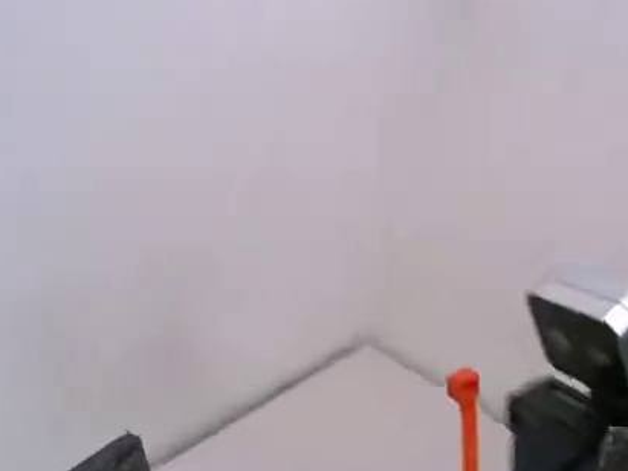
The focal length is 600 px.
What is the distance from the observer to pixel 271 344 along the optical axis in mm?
848

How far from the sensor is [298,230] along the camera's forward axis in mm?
792

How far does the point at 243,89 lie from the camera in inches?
23.97

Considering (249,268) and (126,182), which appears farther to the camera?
(249,268)

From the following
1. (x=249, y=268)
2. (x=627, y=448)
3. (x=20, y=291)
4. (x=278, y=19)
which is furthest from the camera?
(x=249, y=268)

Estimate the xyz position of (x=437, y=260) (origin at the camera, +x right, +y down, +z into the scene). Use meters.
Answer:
(0.219, 0.045, 1.040)

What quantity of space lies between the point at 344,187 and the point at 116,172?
1.245ft

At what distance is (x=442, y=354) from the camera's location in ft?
3.479

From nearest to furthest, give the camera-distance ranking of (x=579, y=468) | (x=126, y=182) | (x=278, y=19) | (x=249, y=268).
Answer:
(x=579, y=468)
(x=126, y=182)
(x=278, y=19)
(x=249, y=268)

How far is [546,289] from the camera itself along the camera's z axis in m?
0.213

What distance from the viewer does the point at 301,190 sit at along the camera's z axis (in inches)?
30.03

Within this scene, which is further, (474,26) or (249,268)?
(474,26)

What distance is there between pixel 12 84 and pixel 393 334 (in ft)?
2.698

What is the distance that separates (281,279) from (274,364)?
0.146 m

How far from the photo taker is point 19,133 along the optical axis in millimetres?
445

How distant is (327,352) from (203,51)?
1.950 feet

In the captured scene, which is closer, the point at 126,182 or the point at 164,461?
the point at 126,182

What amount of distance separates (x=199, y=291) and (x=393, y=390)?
1.556 feet

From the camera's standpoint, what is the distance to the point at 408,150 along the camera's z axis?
0.966 metres

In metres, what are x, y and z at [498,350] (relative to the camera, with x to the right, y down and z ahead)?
(0.317, 0.198, 0.996)

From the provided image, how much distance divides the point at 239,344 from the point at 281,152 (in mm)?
258

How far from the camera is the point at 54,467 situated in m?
0.608

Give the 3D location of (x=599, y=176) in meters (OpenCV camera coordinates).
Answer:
(0.432, -0.089, 0.865)
